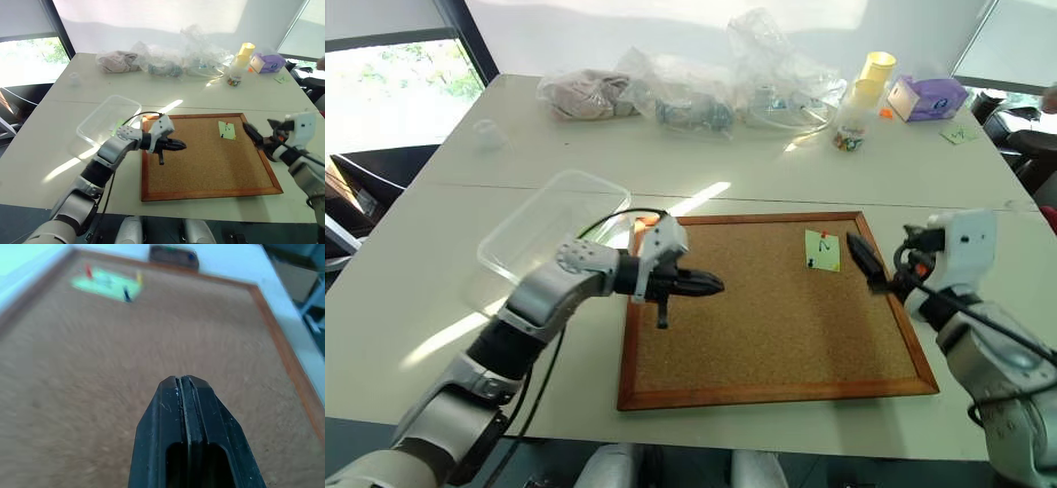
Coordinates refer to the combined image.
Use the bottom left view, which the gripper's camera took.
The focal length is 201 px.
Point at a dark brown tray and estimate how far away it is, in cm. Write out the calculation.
Pixel: (172, 252)
Edge pixels: (149, 251), (198, 261)
Apparent span = sqrt((198 - 149)^2 + (261 - 251)^2) = 50 px
Physical span ≈ 9.5 cm
Depth = focal length * physical span / apparent span = 201 * 9.5 / 50 = 38.2 cm
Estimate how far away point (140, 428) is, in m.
0.068
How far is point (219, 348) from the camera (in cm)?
22.2
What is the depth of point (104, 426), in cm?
14.0
